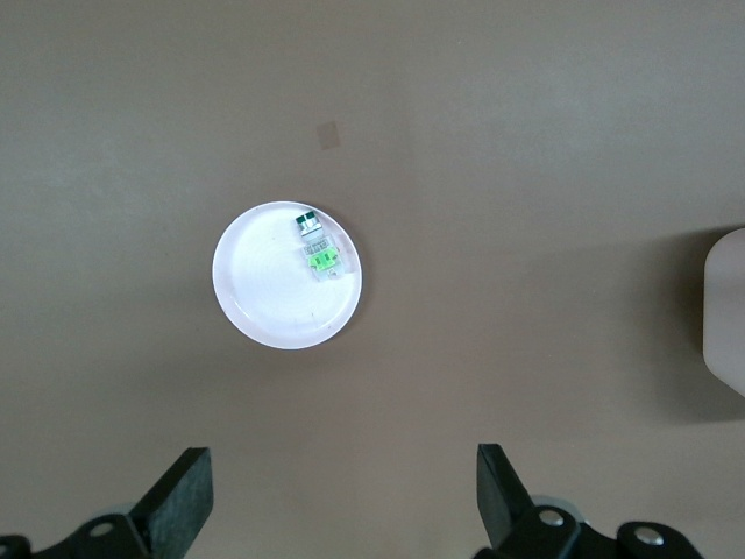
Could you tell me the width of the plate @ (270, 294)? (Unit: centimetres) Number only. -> 18.5
